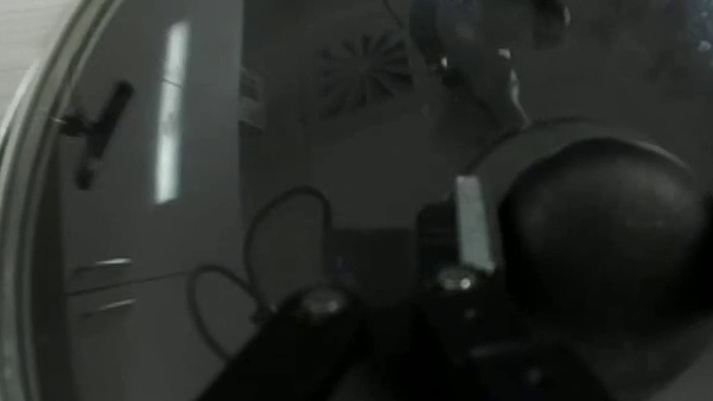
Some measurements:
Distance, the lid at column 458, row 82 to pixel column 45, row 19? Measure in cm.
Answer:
15.4cm
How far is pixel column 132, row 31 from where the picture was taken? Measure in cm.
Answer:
21.0cm
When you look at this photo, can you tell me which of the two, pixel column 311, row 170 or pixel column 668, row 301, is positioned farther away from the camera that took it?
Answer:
Pixel column 311, row 170
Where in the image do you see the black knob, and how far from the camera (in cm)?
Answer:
column 608, row 226, 15.2cm
